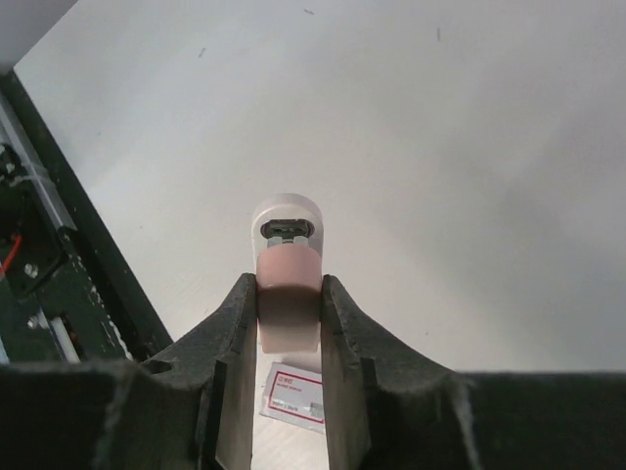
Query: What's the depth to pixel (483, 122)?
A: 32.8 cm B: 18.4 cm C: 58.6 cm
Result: A
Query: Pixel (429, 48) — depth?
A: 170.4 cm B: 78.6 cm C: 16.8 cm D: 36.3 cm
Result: D
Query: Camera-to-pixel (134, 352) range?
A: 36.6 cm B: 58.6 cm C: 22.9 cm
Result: A
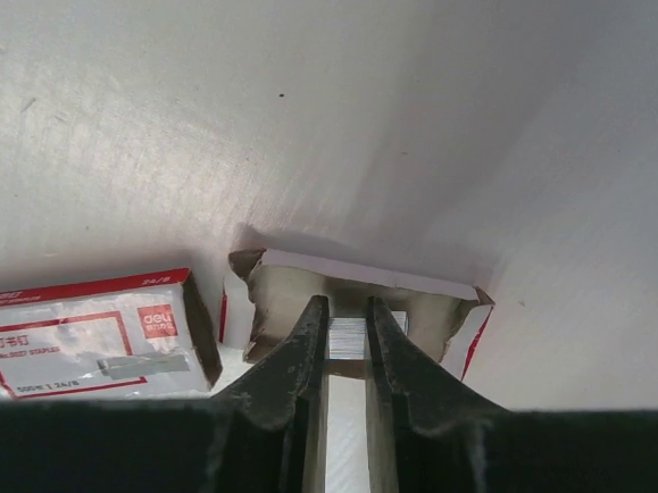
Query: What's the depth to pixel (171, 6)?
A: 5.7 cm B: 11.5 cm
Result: B
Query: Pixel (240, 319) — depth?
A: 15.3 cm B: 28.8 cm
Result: A
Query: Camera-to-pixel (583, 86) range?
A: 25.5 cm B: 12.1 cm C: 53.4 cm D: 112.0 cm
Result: B
